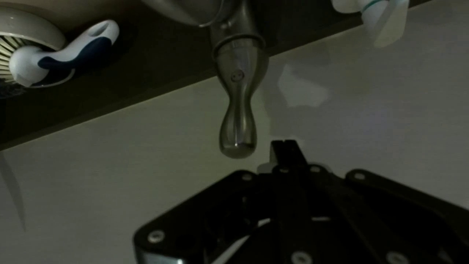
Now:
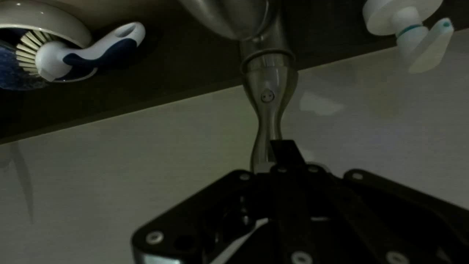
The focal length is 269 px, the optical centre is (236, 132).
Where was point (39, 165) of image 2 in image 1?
[26, 172]
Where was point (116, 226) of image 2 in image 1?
[109, 225]
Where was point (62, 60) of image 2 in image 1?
[37, 64]
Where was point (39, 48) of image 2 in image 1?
[12, 54]
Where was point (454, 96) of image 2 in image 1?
[424, 67]
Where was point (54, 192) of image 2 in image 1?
[45, 198]
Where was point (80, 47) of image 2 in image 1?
[54, 49]
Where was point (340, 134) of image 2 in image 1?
[319, 114]
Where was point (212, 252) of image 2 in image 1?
on the gripper
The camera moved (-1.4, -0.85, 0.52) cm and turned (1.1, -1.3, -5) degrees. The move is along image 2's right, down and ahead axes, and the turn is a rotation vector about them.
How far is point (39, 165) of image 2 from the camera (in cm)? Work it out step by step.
In image 1: (26, 172)
Lens distortion: small
With the camera's turn undone = (26, 172) rotated by (-1.1, 1.3, 5) degrees = (32, 159)
Shift in x = 32 - 39 = -7 px, too small to triangulate
Depth by eye ≈ 44.1 cm
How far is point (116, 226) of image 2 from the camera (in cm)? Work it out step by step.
In image 1: (109, 225)
Lens distortion: small
With the camera's turn undone = (109, 225) rotated by (-1.1, 1.3, 5) degrees = (108, 219)
Shift in x = 108 - 116 = -8 px, too small to triangulate
Depth by eye ≈ 37.3 cm
